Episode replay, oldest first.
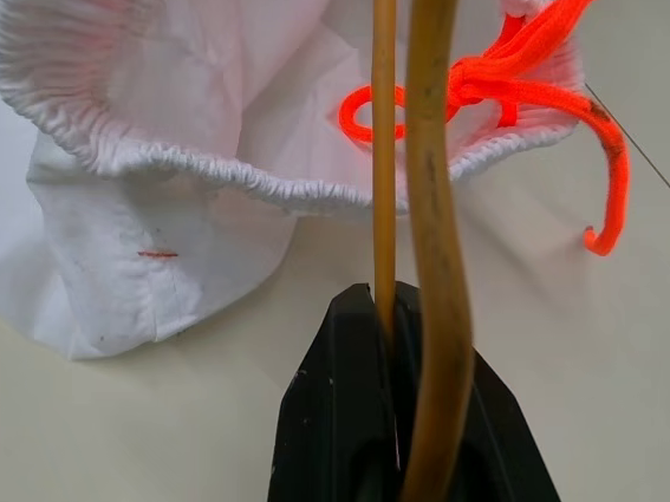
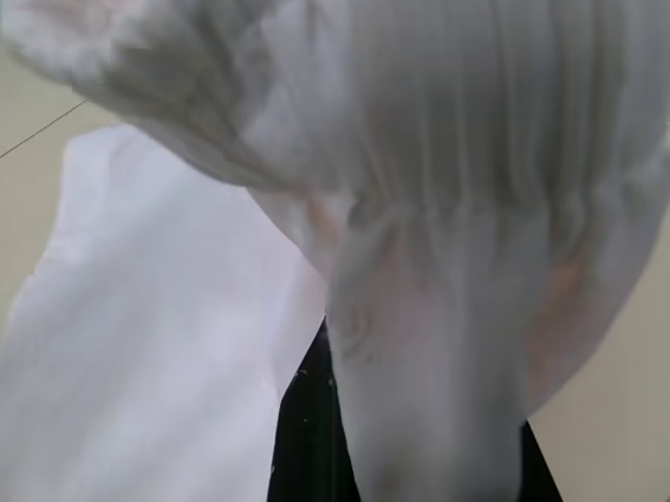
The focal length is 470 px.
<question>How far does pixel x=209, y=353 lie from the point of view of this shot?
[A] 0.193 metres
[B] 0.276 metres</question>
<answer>[A]</answer>
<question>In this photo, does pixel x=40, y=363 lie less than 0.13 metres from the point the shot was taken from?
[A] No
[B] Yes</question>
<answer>[A]</answer>
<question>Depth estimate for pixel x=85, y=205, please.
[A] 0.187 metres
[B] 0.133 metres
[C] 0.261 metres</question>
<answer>[C]</answer>
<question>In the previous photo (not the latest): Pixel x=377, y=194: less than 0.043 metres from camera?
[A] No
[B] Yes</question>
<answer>[A]</answer>
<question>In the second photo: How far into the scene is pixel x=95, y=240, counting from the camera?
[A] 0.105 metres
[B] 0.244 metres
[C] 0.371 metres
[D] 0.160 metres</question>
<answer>[B]</answer>
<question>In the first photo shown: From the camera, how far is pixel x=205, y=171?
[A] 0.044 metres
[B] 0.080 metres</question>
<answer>[B]</answer>
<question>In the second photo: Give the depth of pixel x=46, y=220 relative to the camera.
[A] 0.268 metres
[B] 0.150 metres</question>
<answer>[A]</answer>
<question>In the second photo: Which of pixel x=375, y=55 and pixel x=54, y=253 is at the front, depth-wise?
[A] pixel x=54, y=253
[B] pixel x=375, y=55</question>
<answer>[B]</answer>
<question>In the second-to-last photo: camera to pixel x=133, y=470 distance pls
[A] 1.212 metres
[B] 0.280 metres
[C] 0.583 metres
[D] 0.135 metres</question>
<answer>[D]</answer>
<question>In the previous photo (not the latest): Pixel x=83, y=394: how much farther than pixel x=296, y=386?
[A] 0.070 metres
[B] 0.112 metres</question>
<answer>[A]</answer>
